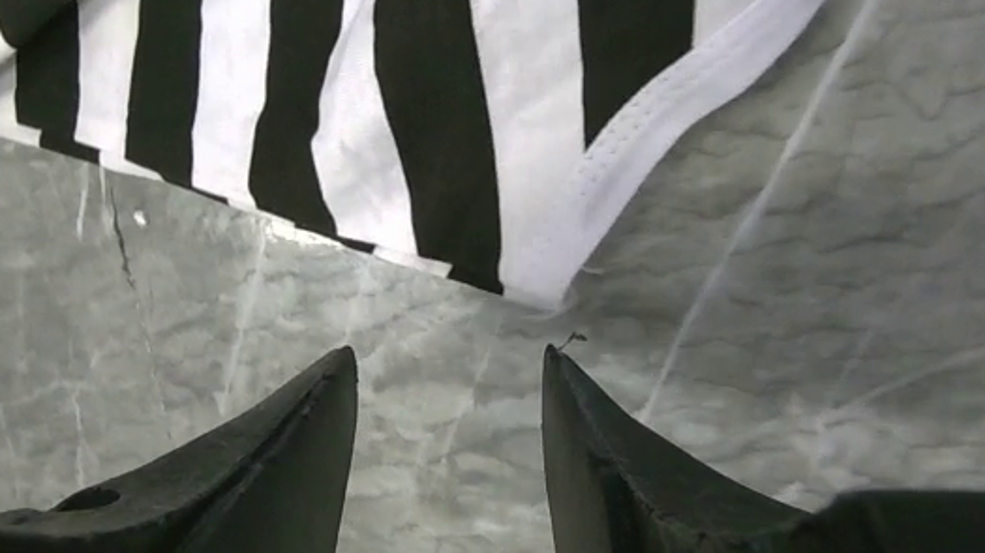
Q: Compute the distance along the gripper's forward axis from the finger tips to the striped cloth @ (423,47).
A) 25.0 cm B) 11.5 cm C) 5.3 cm
A: C
